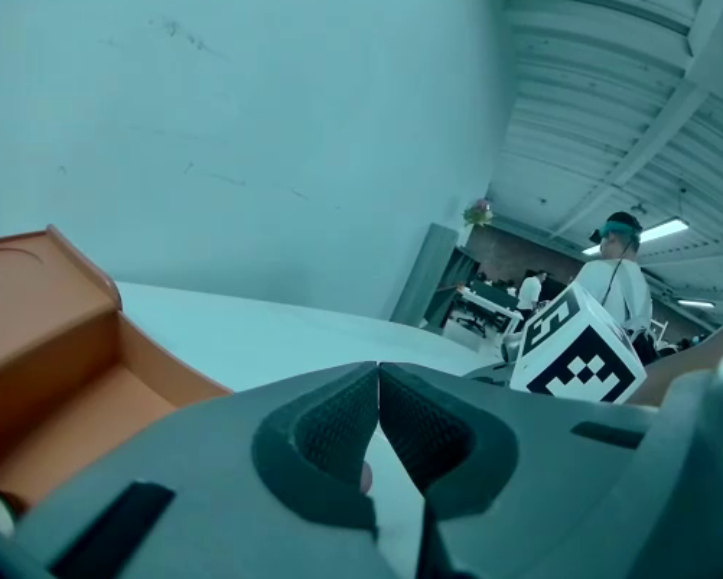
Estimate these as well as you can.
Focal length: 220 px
checking depth order, pixel <507, 168> or pixel <523, 361> nearer the camera?

Pixel <523, 361>.

I need the actual distance from pixel <259, 390> to pixel <547, 347>, not the on-screen one. Give it in centimeters.

15.3 centimetres.

Is pixel <540, 201> farther from the camera than pixel <536, 263>? Answer yes or no.

No.

Compare the depth of pixel <259, 390> and pixel <547, 347>. Which is farther?

Pixel <547, 347>.

Please give distance of pixel <523, 361> from pixel <377, 298>. Give it in centimeters.

70.0 centimetres.

What's the straight distance from pixel <540, 201> over to pixel <536, 263>, in centimeters?

125.8 centimetres.

